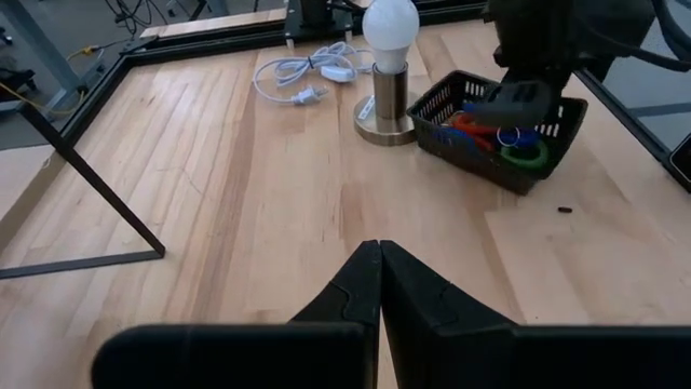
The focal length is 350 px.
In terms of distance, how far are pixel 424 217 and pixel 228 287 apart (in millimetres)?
200

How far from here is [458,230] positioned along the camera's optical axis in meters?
0.335

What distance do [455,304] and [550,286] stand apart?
0.894ft

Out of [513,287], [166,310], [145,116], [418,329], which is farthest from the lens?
[145,116]

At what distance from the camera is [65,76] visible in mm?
2404

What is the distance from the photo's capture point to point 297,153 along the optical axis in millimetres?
437

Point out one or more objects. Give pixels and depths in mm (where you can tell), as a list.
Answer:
- black mesh basket (474, 141)
- white ball-shaped lamp (391, 26): 349 mm

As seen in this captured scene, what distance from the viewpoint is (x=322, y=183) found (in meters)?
0.399

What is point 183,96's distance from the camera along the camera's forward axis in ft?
1.866

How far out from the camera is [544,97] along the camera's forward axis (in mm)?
277

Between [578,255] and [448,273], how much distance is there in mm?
114

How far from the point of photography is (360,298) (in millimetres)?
68

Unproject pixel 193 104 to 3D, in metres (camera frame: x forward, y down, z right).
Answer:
(0.546, -0.147, -0.243)

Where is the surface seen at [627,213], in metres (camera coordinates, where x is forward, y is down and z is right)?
(0.326, 0.015, 0.264)

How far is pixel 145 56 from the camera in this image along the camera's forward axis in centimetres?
65.8

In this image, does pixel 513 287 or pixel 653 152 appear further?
pixel 653 152

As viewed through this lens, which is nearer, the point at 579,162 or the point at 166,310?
the point at 166,310

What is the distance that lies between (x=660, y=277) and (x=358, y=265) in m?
0.324
